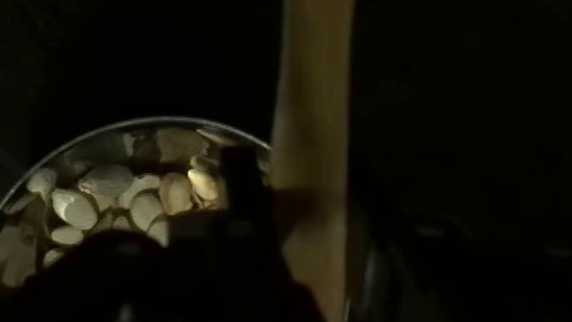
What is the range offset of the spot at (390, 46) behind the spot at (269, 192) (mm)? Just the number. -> 151
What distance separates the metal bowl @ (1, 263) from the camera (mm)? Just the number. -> 236
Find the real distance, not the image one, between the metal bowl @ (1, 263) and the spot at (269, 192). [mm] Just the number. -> 120
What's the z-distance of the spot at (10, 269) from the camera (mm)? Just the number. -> 241
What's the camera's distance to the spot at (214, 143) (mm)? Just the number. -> 272
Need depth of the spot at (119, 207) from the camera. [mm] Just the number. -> 282
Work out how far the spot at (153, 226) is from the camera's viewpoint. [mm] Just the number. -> 286
